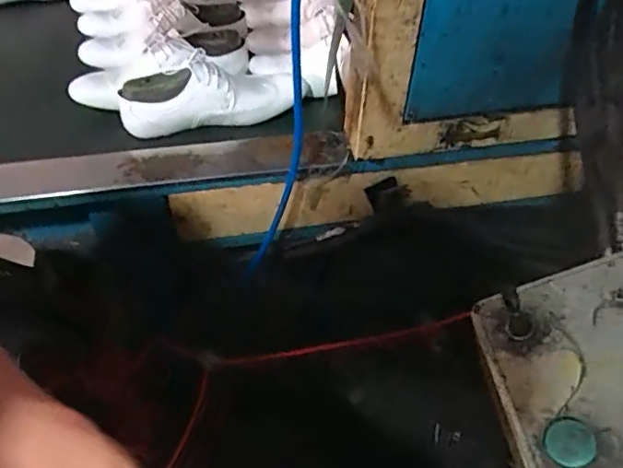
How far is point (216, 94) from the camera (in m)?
0.842
